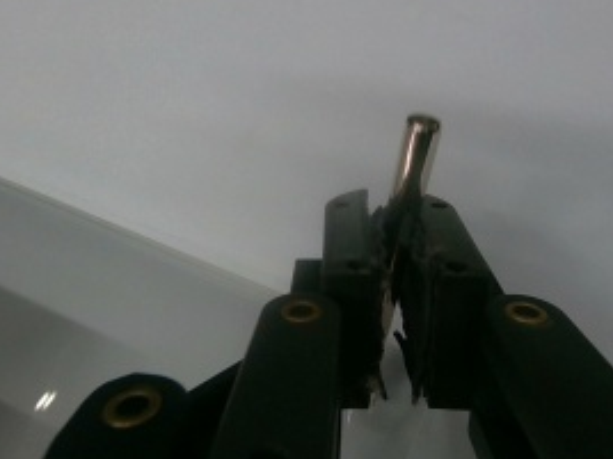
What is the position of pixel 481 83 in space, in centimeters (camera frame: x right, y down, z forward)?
(5.5, -4.6, 15.3)

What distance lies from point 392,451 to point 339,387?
0.144 feet

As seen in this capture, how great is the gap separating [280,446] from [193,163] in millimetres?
131

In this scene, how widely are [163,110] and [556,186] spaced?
13.3cm

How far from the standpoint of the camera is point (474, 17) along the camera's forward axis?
0.163 meters

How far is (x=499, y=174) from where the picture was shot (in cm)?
14.0

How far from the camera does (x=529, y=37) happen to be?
0.155 m

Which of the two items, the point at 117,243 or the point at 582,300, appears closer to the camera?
the point at 582,300

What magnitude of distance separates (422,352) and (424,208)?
28 millimetres

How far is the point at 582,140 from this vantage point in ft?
0.452

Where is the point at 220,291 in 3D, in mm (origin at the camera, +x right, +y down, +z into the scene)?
(-25, 18, 148)

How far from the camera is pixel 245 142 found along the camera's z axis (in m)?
0.166

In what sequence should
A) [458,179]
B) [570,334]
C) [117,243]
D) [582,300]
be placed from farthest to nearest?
1. [117,243]
2. [458,179]
3. [582,300]
4. [570,334]

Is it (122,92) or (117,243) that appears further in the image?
(122,92)

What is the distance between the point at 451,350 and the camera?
7.7 cm

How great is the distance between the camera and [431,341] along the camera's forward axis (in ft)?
0.254

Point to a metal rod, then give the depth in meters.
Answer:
(417, 156), 0.088 meters

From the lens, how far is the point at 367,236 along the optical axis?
8.8cm
